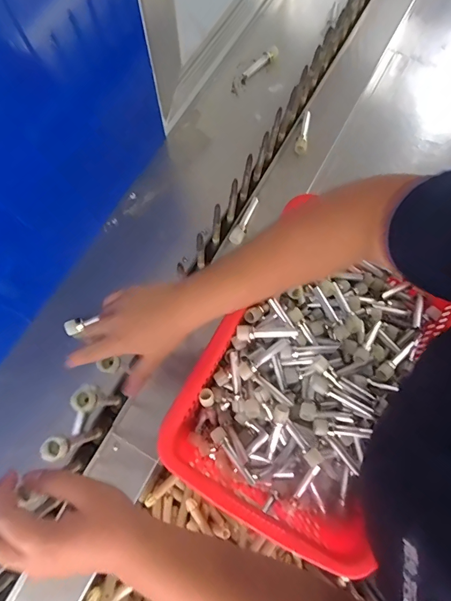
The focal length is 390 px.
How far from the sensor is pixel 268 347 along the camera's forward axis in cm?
65.9

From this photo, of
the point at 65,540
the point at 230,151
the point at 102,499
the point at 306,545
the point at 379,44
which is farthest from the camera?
the point at 379,44

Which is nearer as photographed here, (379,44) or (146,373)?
(146,373)

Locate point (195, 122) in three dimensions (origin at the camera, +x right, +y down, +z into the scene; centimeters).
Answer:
(-5.8, -34.5, 73.1)

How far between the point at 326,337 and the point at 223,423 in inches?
8.78

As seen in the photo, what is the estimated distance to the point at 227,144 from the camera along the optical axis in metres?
0.734

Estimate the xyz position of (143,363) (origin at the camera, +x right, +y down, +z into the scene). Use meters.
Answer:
(-0.092, 0.070, 0.443)

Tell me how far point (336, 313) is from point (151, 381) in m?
0.358

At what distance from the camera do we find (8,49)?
64.3 centimetres

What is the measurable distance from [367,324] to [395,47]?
0.782 meters

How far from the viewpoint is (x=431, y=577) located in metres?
0.248

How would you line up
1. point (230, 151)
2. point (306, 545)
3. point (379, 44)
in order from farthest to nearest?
point (379, 44) > point (230, 151) > point (306, 545)

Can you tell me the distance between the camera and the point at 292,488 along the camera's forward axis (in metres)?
0.629

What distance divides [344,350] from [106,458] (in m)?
0.434

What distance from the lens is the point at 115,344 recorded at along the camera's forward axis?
430 millimetres

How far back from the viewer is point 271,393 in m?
0.619

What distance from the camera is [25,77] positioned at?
0.679 metres

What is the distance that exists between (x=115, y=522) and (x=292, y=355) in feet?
1.214

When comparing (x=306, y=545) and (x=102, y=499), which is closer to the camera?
(x=102, y=499)

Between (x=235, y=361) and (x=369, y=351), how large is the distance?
213 mm

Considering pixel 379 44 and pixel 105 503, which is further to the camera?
pixel 379 44

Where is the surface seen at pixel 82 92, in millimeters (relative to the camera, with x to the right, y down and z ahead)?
(-275, -401, 727)

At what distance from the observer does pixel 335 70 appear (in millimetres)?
799
